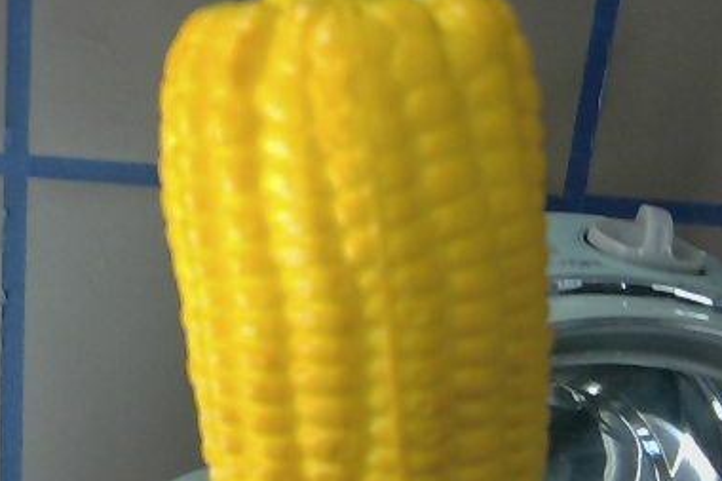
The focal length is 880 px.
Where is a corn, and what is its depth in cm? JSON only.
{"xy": [350, 134], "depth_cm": 10.4}
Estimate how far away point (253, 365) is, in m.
0.115
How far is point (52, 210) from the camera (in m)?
0.378
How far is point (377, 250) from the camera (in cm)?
10.7
